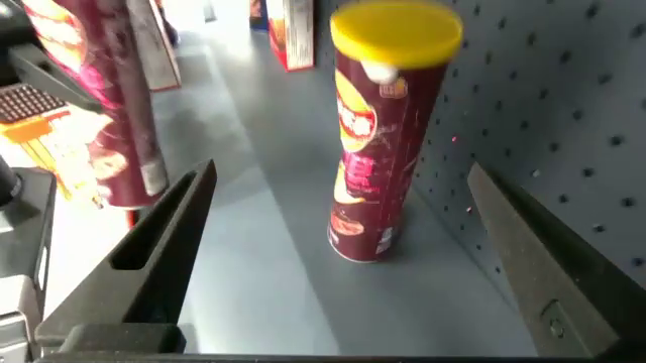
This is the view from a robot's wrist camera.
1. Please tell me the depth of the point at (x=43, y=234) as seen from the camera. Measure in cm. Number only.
46.8
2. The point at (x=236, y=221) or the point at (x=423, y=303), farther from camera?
point at (x=236, y=221)
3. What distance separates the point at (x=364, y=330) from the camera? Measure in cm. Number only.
28.3
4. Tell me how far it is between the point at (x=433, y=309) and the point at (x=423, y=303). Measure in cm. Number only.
1.0
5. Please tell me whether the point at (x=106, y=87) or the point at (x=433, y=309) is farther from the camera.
point at (x=433, y=309)
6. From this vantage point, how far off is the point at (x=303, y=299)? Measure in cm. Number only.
29.9
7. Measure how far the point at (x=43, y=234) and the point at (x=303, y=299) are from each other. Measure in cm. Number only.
41.6
